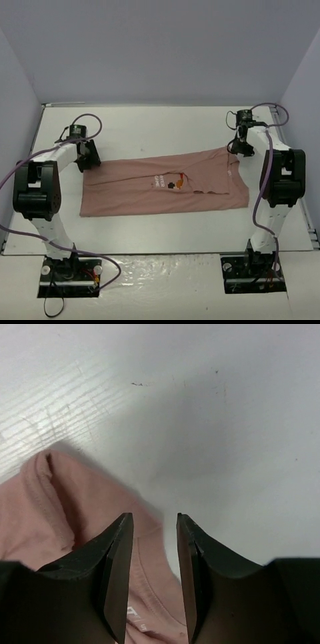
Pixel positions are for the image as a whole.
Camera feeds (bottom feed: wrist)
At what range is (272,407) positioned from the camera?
16.6cm

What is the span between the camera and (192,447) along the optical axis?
168 mm

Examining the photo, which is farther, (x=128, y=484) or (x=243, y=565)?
(x=128, y=484)

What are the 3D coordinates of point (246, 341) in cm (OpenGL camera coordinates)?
(5.0, 8.2, -15.1)

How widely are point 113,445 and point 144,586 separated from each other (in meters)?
0.111

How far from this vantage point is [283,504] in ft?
0.625

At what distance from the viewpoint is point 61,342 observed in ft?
0.460

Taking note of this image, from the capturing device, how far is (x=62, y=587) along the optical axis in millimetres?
44

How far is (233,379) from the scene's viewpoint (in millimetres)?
157

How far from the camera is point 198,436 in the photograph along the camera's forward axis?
166 mm

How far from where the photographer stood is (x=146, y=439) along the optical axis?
6.42 inches

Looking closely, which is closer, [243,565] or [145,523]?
[243,565]

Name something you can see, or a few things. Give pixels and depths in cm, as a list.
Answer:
- collar [149, 591]: 20.3 cm

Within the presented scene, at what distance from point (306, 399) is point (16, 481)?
7.49 inches

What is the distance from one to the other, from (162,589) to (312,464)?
14.2 centimetres

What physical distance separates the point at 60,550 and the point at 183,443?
0.109 metres

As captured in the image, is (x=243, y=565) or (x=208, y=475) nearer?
(x=243, y=565)

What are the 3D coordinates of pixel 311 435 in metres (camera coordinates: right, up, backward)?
(0.100, 0.032, -0.175)
